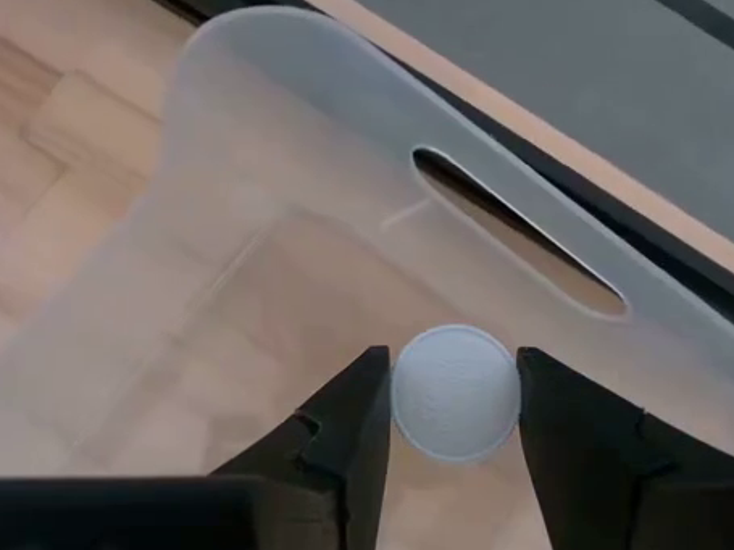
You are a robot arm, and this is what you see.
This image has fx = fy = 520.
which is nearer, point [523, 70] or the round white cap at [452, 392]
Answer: round white cap at [452, 392]
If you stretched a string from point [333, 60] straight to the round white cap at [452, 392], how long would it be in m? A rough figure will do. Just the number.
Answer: 0.07
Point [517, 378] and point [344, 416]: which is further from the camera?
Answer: point [517, 378]
